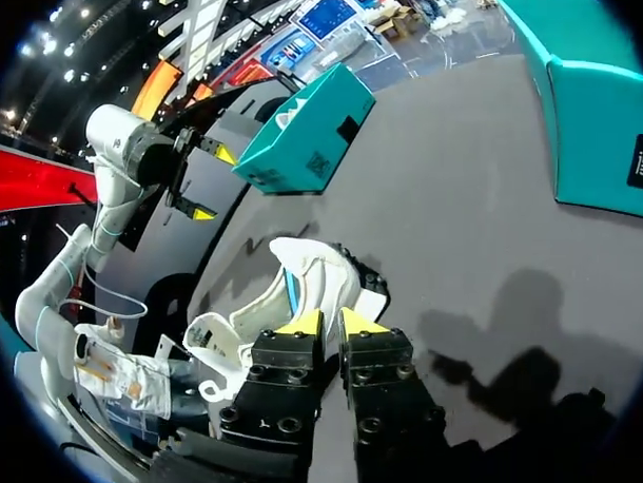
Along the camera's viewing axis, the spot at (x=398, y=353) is 8 centimeters out.
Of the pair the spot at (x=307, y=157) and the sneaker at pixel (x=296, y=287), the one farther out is the spot at (x=307, y=157).
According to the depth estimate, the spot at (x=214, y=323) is 20 centimeters from the camera.
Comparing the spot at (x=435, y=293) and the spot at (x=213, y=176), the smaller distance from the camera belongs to the spot at (x=435, y=293).
